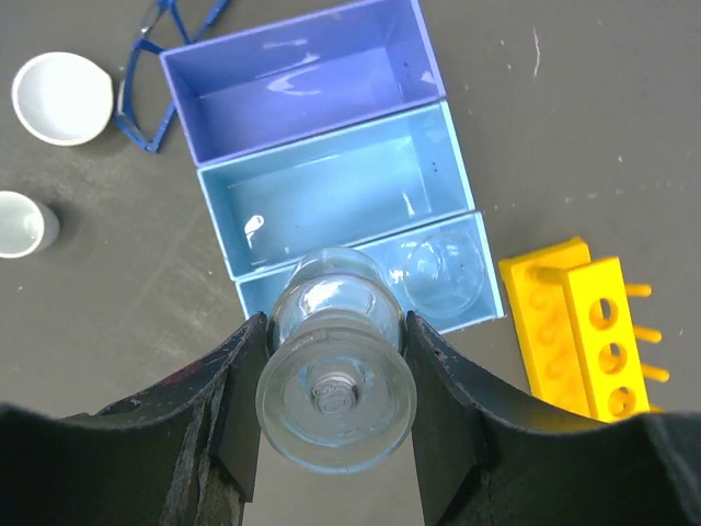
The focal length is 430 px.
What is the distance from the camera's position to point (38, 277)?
12.82 inches

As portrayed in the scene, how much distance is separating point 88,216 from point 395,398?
12.41 inches

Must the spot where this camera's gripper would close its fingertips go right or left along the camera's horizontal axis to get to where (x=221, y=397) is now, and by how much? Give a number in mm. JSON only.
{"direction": "left", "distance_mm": 21}

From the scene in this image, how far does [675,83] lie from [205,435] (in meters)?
0.488

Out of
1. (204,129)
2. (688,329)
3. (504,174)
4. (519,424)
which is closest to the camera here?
(519,424)

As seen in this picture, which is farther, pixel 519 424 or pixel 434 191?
pixel 434 191

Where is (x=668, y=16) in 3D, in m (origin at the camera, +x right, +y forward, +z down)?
(0.285, 0.381, -0.224)

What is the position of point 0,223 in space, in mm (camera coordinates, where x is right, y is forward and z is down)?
(-243, 295, -30)

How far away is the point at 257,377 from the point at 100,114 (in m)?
0.287

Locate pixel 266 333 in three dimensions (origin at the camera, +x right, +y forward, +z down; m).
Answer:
(-0.025, 0.130, 0.020)

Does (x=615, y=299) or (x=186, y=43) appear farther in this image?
(x=186, y=43)

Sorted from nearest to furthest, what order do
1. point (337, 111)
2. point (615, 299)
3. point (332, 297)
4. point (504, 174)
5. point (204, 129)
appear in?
point (332, 297), point (615, 299), point (204, 129), point (337, 111), point (504, 174)

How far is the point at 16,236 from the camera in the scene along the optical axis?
29.8cm

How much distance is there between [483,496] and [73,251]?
13.97 inches

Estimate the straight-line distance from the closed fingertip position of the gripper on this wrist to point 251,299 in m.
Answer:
0.149

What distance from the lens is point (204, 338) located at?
34.4 cm

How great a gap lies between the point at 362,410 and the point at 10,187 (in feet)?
1.144

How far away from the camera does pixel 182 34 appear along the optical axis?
0.327 meters

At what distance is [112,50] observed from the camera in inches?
12.74

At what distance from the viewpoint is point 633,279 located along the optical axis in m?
0.390

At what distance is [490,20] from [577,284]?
236 millimetres

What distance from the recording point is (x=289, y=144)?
27.5cm

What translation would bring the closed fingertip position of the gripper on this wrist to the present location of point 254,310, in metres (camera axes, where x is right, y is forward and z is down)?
(-0.061, 0.139, 0.009)

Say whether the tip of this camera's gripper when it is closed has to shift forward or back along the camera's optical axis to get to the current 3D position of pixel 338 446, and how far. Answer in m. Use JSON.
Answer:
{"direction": "back", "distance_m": 0.041}

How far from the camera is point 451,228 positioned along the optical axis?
30.6 cm

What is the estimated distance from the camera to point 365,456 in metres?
0.109

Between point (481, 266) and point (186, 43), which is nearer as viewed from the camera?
point (481, 266)
